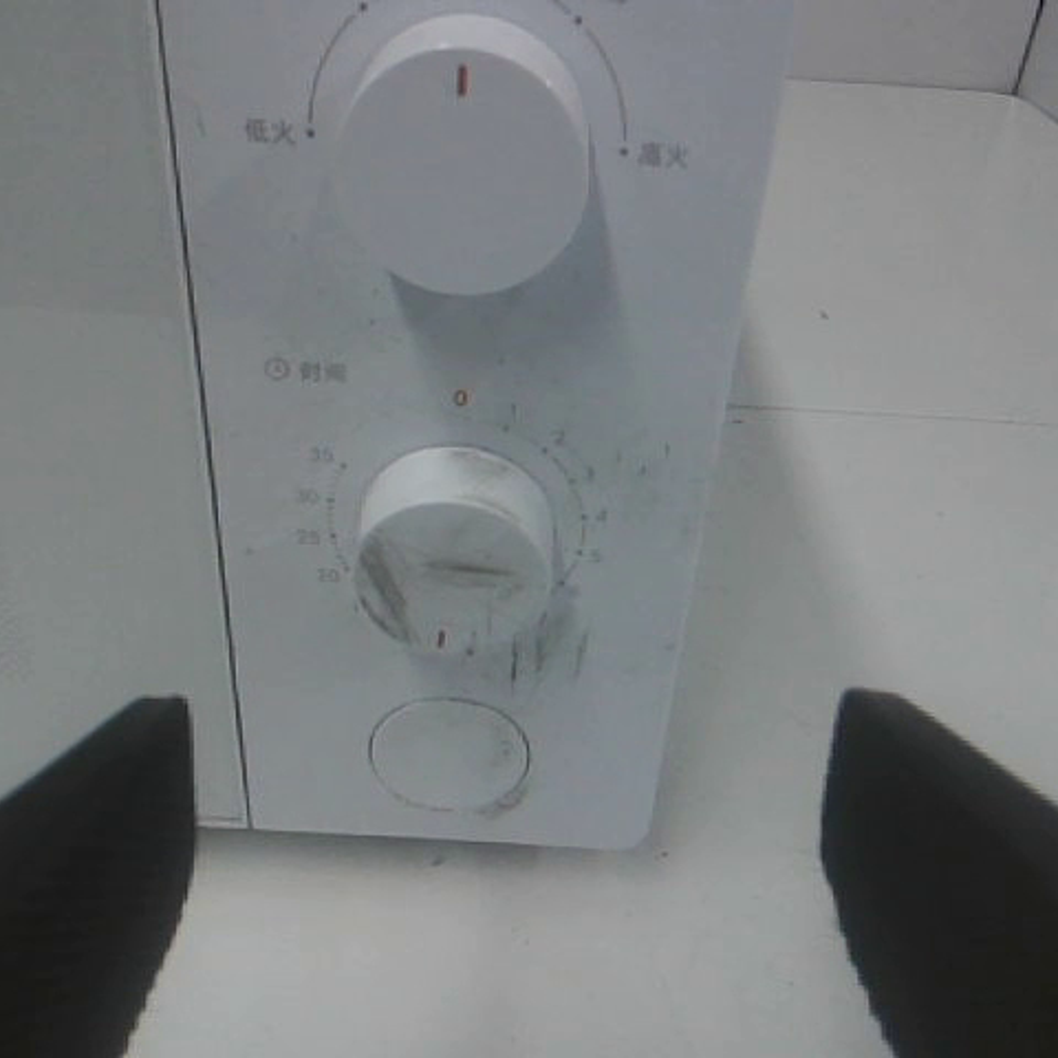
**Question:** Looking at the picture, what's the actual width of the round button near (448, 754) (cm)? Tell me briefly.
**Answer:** Edge to edge, the round button near (448, 754) spans 4 cm.

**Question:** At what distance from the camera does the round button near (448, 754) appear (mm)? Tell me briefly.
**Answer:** The depth of the round button near (448, 754) is 246 mm.

